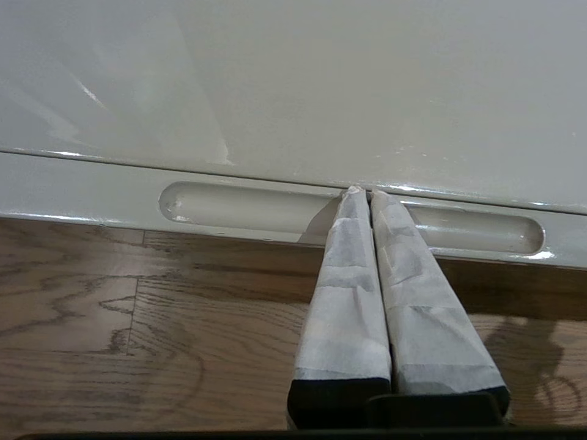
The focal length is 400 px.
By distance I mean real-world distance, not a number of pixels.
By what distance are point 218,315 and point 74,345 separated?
240 mm

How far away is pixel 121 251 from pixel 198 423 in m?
0.32

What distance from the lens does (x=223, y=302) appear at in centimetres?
71.8

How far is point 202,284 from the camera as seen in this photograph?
723 millimetres

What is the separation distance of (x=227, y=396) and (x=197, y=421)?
0.200ft

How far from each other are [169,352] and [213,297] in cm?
11.5

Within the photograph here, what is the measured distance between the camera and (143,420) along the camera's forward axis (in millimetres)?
684

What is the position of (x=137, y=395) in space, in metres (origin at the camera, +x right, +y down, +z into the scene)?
(-0.260, 0.294, 0.689)

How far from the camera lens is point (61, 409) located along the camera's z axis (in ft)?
2.25

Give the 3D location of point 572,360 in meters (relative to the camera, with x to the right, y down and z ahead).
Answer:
(0.544, 0.275, 0.723)

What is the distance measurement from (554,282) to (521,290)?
74 millimetres

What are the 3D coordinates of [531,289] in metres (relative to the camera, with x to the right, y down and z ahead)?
(0.467, 0.138, 0.738)

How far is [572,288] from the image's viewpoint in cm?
74.3

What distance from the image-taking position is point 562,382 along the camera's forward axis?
0.72 meters

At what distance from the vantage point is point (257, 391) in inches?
27.38

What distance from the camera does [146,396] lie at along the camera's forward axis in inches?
27.15

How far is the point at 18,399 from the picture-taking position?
0.69 metres

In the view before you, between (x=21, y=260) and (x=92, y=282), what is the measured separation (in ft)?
0.41
